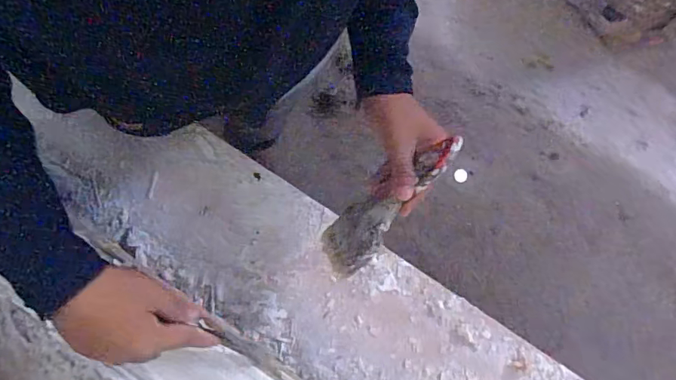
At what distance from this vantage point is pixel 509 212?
1.431 metres

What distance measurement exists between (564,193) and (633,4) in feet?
1.825

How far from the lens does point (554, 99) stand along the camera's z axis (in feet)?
4.967

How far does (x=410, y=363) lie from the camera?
0.528 m

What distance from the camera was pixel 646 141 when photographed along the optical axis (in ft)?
5.127

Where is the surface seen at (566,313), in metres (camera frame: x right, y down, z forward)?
(0.629, 0.341, 1.407)

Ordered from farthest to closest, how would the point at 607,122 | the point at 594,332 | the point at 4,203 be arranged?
1. the point at 607,122
2. the point at 594,332
3. the point at 4,203

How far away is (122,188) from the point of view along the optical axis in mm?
527

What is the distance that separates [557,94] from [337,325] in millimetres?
1272

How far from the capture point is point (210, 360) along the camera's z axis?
0.440 metres

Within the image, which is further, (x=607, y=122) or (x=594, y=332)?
(x=607, y=122)

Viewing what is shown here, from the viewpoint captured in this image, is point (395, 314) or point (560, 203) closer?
point (395, 314)

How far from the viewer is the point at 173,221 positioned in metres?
0.527

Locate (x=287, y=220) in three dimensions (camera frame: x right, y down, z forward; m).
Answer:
(-0.058, 0.034, 0.539)

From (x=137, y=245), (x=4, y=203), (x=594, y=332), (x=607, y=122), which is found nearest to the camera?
(x=4, y=203)

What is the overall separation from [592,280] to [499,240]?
0.287 metres

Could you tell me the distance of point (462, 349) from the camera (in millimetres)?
534

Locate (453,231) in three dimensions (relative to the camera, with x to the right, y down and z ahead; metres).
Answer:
(0.324, 0.118, 1.407)

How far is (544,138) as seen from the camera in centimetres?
149.0

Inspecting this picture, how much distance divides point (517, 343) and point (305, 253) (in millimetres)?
248

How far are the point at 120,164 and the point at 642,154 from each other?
1558mm

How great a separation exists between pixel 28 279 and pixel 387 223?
0.295m

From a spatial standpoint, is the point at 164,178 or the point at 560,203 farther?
the point at 560,203
